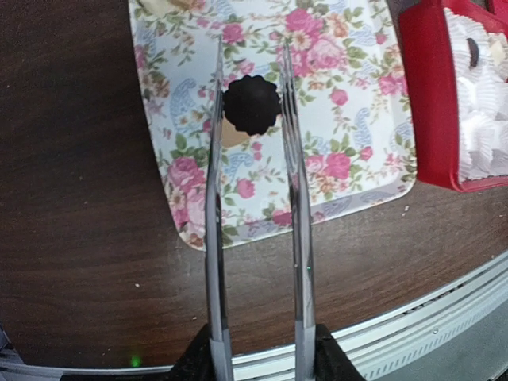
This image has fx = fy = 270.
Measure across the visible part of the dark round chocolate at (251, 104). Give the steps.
True size ≈ 2.8 cm
Opposite edges: (249, 75), (254, 134)
Size in the image = √((254 - 249)² + (134 - 75)²) = 59 px
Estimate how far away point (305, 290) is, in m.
0.073
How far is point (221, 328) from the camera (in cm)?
7.1
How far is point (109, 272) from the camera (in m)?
0.200
